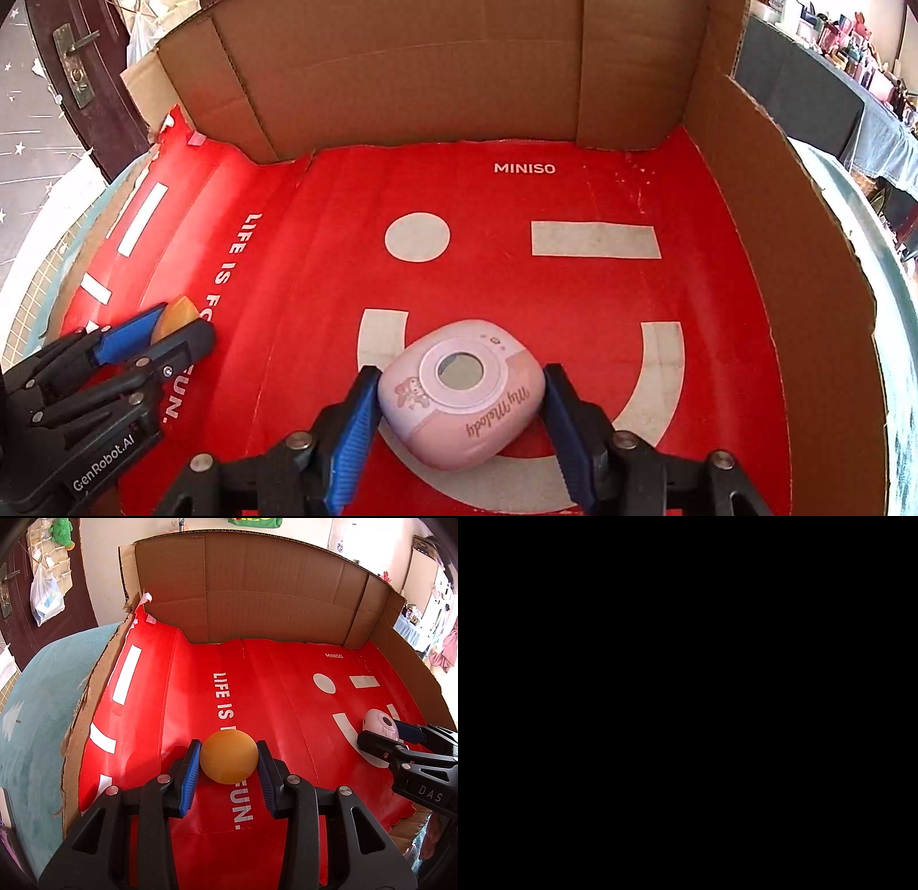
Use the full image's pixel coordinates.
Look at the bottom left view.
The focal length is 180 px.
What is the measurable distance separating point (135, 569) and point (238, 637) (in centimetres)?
14.7

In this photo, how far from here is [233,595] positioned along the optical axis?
167 mm

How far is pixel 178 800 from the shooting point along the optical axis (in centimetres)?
6.4

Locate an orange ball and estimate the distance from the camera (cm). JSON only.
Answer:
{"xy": [229, 758], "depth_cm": 10.3}

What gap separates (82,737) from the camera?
0.066 m

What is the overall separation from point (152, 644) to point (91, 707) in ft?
0.311

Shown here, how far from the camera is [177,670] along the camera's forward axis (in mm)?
158

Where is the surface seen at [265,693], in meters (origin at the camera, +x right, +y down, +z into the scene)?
(0.036, -0.008, 0.164)

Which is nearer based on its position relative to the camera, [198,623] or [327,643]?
[198,623]

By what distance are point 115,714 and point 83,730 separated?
0.035 meters

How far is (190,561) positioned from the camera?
130 millimetres

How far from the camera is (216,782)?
0.373ft

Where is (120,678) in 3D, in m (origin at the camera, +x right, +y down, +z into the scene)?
(-0.079, -0.017, 0.114)

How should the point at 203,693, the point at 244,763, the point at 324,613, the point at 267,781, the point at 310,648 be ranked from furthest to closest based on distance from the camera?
1. the point at 310,648
2. the point at 324,613
3. the point at 203,693
4. the point at 244,763
5. the point at 267,781

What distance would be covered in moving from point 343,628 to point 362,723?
147 millimetres

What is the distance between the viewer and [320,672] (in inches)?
7.57

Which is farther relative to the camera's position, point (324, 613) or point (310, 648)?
point (310, 648)

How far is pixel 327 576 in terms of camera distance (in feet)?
0.472
